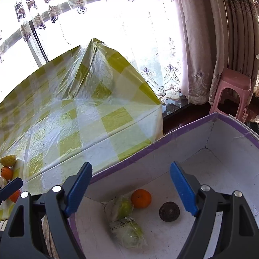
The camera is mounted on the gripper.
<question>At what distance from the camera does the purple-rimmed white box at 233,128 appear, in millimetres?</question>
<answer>In camera coordinates, the purple-rimmed white box at 233,128 has a depth of 169 mm.</answer>
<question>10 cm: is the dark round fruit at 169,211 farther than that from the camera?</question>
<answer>Yes.</answer>
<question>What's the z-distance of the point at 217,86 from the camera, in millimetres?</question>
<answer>The distance from the camera to the point at 217,86 is 777 mm.</answer>
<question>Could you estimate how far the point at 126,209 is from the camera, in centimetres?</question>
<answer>The point at 126,209 has a depth from the camera of 19.1 cm.</answer>
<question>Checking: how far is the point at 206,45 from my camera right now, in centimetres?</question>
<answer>The estimated depth of the point at 206,45 from the camera is 58.9 cm.</answer>
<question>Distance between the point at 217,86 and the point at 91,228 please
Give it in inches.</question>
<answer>The actual distance between the point at 217,86 and the point at 91,228 is close to 44.0 in.</answer>
